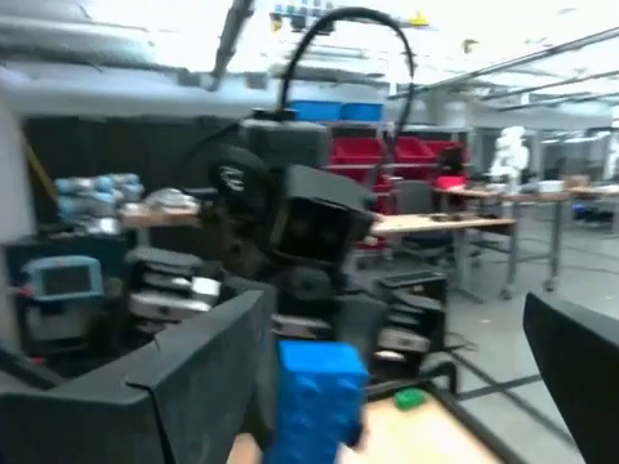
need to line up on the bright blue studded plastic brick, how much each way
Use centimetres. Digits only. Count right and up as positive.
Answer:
-2.4, -5.4
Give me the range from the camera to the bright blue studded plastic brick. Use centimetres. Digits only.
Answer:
16.3
